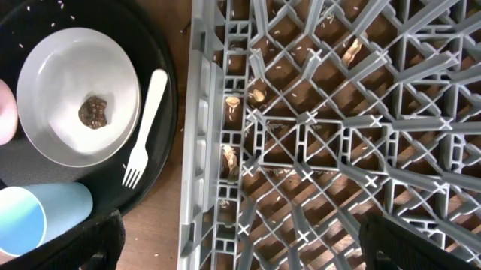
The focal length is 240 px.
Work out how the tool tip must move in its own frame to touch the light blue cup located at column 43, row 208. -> 214 millimeters to the left, 113 millimeters down and 133 millimeters forward
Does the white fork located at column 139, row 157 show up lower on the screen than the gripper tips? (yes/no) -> no
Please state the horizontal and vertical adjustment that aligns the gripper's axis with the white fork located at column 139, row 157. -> 133 millimeters to the left and 91 millimeters down
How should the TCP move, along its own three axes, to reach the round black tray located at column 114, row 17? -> 174 millimeters to the left, 80 millimeters up and 300 millimeters forward
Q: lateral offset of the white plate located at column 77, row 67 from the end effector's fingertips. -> 229 millimeters to the left
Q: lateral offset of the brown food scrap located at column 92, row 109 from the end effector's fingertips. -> 201 millimeters to the left
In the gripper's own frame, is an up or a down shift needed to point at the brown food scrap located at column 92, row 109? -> down
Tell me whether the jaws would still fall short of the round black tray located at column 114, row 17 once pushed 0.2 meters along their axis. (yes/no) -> yes
